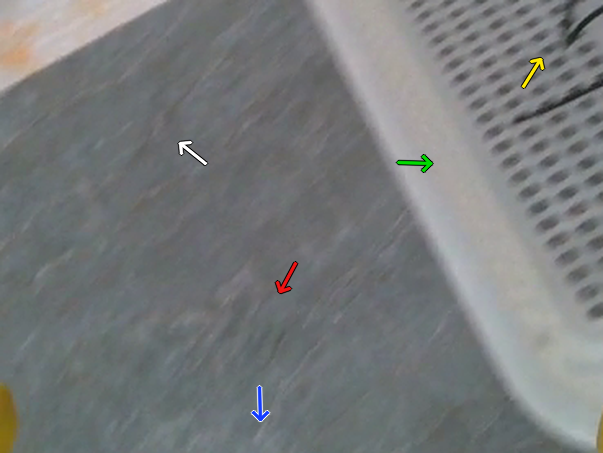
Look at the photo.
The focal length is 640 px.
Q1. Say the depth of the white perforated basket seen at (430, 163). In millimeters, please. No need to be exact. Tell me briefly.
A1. Roughly 245 mm from the viewpoint.

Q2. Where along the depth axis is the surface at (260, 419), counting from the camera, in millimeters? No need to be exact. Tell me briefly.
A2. Around 351 mm.

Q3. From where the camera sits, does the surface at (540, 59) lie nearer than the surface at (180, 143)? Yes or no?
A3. Yes.

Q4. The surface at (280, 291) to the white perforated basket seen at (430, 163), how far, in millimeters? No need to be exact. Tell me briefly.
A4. Approximately 147 mm.

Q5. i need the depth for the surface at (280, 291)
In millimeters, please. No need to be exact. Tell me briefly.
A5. Looks like 364 mm.

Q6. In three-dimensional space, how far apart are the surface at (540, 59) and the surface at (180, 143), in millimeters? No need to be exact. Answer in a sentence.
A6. My estimate is 222 mm.

